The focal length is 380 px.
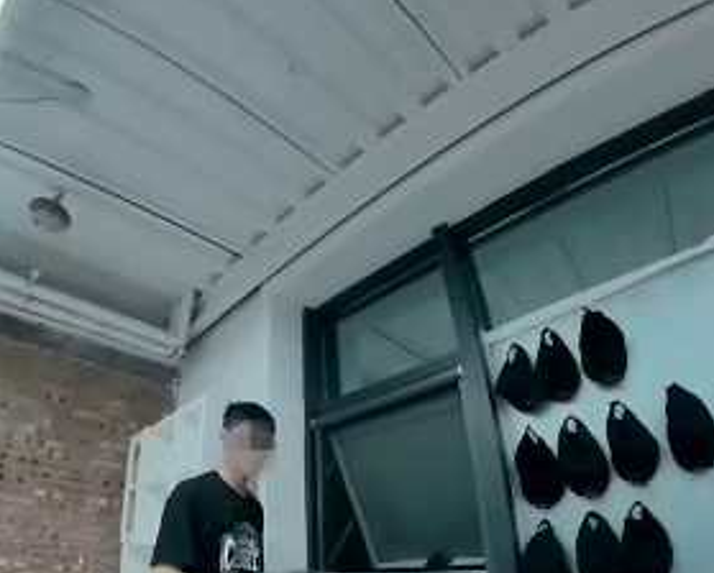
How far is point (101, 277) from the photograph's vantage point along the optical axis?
230.9cm

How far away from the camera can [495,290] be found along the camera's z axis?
174.3 cm

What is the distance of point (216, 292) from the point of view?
246.7cm

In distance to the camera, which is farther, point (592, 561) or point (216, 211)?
point (216, 211)

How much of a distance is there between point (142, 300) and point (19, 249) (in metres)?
0.89

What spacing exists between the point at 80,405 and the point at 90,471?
1.418 feet

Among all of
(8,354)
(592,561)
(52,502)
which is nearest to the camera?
(592,561)

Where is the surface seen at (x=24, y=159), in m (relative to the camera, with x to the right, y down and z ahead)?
(-1.593, -0.727, 1.559)

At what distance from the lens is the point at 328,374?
7.069ft

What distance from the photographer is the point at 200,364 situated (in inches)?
97.08

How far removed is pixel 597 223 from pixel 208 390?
2.24 metres

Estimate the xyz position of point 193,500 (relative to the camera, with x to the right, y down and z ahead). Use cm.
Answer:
(-48.7, 61.7, 95.9)

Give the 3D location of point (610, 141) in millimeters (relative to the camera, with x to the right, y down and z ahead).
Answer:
(1039, -639, 1506)

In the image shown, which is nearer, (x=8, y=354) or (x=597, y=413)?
(x=597, y=413)

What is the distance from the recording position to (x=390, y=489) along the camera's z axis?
5.417 feet

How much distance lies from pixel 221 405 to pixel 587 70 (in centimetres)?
199.6

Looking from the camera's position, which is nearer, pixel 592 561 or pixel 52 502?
pixel 592 561

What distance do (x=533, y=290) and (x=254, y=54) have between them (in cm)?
146.0

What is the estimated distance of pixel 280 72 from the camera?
154.1 centimetres

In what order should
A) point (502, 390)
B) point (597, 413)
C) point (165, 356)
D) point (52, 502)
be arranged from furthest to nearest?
point (165, 356) → point (52, 502) → point (502, 390) → point (597, 413)

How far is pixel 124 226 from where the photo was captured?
203.2 centimetres

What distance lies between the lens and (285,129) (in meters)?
1.74

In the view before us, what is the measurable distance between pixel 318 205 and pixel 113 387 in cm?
176.7
